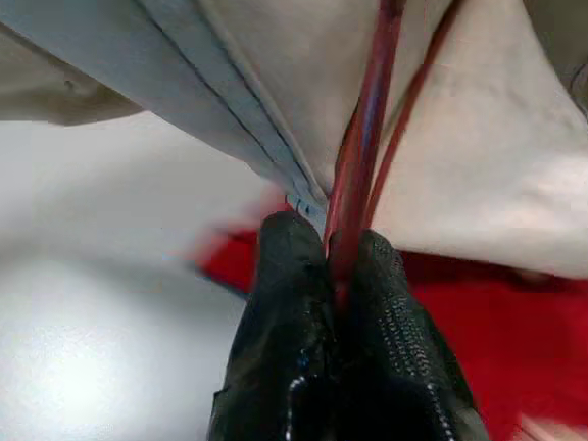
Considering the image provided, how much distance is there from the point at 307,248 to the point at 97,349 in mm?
230

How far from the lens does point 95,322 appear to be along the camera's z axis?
0.270 m

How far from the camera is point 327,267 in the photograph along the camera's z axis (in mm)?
74

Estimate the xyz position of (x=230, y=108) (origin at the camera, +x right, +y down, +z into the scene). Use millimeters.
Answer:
(-13, -22, 81)

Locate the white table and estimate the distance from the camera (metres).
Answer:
(90, 334), 0.263 metres

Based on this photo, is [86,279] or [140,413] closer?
[140,413]

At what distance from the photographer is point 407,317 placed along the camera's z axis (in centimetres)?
6.3

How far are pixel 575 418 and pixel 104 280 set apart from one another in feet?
0.975

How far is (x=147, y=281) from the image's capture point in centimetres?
30.2

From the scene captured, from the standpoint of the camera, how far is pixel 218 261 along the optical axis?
315 millimetres

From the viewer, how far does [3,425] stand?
215 millimetres

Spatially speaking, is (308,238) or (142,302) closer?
(308,238)

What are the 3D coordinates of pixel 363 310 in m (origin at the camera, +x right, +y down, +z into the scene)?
(0.011, 0.014, 0.066)

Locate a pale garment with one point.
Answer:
[477,150]

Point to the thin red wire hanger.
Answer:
(371, 119)

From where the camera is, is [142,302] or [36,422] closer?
[36,422]

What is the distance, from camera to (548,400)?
0.216 meters

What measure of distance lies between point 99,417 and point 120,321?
64 mm

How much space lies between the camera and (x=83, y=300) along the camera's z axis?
284 millimetres
